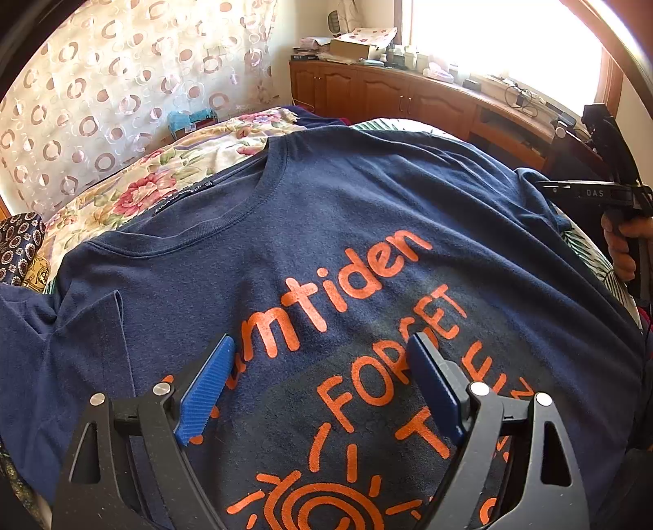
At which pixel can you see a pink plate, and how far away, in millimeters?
pink plate not visible
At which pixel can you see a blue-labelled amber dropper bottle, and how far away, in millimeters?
no blue-labelled amber dropper bottle visible
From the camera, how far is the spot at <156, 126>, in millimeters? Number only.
1191
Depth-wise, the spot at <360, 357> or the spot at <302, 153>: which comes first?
spot at <360, 357>
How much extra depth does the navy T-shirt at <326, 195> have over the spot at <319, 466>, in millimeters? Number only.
96
